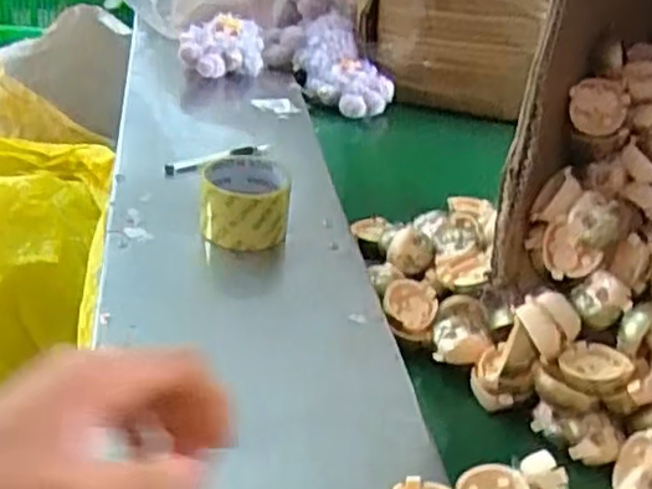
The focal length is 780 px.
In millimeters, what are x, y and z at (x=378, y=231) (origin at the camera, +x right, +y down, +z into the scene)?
(54, -13, 810)

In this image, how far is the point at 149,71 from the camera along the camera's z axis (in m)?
1.226

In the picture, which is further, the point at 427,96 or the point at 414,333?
the point at 427,96

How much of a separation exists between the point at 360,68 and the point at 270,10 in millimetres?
194

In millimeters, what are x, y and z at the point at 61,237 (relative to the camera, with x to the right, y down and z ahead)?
(-310, -8, 916)

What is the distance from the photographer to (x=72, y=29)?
126.7 cm

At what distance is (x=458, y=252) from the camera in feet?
2.481

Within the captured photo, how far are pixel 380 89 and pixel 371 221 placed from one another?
348mm

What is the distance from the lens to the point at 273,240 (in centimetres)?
73.7

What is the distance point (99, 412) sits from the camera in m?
0.328

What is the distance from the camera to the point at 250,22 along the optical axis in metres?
1.143

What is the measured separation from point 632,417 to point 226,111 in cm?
72.1

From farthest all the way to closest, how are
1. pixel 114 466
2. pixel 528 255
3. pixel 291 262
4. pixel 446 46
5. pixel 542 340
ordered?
pixel 446 46 > pixel 291 262 > pixel 528 255 > pixel 542 340 > pixel 114 466

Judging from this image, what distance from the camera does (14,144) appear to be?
1106mm

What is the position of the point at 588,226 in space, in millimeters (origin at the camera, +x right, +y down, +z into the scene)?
(206, -14, 616)

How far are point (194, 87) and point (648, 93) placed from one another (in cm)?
65.5

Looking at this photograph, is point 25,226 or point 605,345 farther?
point 25,226

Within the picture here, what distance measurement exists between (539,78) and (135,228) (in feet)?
1.251

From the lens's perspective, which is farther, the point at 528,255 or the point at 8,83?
the point at 8,83

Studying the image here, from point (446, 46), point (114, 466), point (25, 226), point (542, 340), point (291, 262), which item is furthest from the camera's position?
point (446, 46)

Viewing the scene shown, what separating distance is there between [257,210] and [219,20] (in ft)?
1.641

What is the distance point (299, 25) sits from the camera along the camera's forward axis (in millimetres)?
1183

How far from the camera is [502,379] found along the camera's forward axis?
1.973 feet
